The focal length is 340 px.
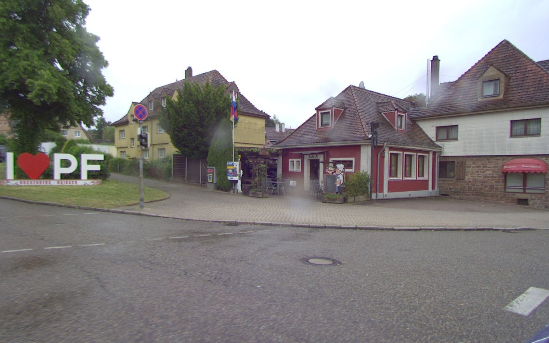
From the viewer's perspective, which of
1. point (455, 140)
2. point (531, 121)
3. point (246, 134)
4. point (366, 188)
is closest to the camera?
point (366, 188)

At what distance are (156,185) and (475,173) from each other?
21755 millimetres

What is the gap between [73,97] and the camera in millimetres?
25491

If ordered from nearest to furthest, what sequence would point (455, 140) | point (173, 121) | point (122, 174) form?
point (173, 121), point (455, 140), point (122, 174)

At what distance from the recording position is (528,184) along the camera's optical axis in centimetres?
2313

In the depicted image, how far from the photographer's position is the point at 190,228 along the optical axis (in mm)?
9997

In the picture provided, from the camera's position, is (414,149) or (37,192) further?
(414,149)

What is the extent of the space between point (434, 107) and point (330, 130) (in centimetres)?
977

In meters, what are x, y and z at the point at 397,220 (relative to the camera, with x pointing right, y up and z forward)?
(4.51, -1.75, 13.07)

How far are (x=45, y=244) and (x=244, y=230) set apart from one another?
16.3 ft

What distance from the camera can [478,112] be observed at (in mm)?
24743

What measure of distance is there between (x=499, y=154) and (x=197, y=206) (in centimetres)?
2077

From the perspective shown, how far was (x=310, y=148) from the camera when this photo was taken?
75.9 feet

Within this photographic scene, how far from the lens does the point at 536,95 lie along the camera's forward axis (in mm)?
22759

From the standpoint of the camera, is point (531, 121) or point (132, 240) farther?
point (531, 121)

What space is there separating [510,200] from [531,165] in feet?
8.40

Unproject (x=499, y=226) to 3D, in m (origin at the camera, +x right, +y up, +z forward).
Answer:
(7.99, -1.91, 12.86)

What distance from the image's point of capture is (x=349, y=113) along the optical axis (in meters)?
22.7

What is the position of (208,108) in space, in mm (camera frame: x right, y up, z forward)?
(-4054, 3684, 20946)

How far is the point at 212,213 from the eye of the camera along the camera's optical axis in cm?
1290

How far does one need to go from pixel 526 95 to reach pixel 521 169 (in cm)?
460

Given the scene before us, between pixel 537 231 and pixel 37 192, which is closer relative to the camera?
pixel 537 231

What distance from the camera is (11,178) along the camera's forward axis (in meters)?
20.4
